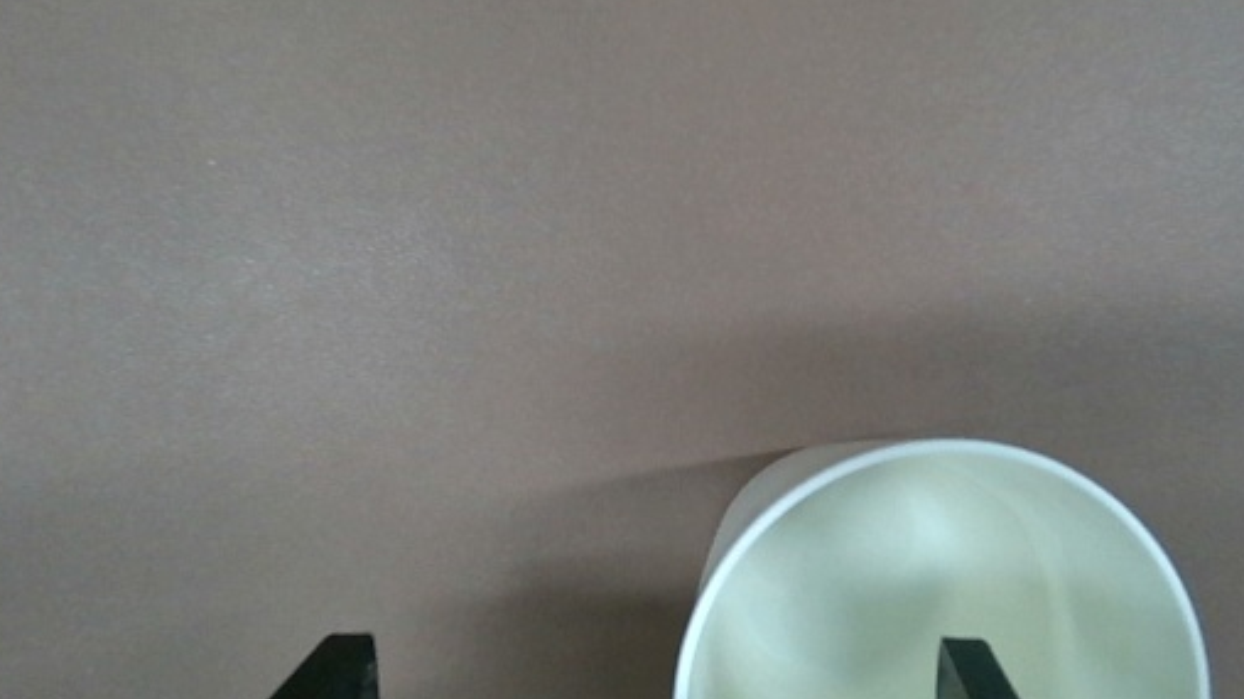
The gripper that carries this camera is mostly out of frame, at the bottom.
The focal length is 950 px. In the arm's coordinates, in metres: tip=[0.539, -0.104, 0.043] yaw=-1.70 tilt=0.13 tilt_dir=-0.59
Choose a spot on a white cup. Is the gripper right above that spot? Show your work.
White cup: at (860, 553)
Where the gripper would land: (658, 615)
Error right in the image: about 0.046 m
Error up in the image: about 0.012 m
Image right, in the arm's axes = (cos(yaw), sin(yaw)) = (cos(-1.70), sin(-1.70)) = (-0.129, -0.992)
Image up, in the arm's axes = (-sin(yaw), cos(yaw)) = (0.992, -0.129)
Move = error right * image right + error up * image up = 0.046 * (-0.129, -0.992) + 0.012 * (0.992, -0.129) = (0.006, -0.047) m
Goal = tip + move = (0.539, -0.104) + (0.006, -0.047) = (0.545, -0.151) m
Length of the move = sqrt(0.006^2 + (-0.047)^2) = 0.047 m
Lined up (within 0.02 m)? 0.047 >= 0.02, so no
